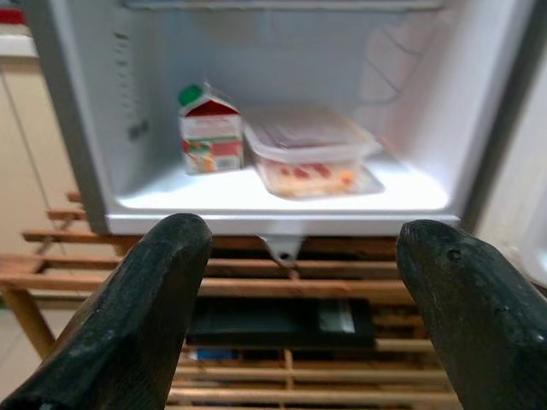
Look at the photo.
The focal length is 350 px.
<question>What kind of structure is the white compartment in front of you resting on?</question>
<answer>A slatted wooden rack</answer>
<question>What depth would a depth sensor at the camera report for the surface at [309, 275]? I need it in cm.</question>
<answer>Approximately 34.9 cm.</answer>
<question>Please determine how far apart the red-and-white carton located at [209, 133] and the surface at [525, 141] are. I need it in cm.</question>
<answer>Approximately 30.5 cm.</answer>
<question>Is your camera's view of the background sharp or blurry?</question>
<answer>Somewhat blurry</answer>
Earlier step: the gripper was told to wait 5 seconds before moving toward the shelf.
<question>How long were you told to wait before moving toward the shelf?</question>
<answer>5 seconds</answer>
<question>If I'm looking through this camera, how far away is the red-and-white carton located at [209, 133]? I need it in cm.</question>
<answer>Approximately 40.7 cm.</answer>
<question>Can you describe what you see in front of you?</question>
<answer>I see an open white compartment like a small fridge, holding a red-and-white carton with a green cap and a clear lidded container of food. It sits on a slatted wooden rack with a dark, flat box-like object lower down. Two dark gripper fingers reach in from the bottom of the view.</answer>
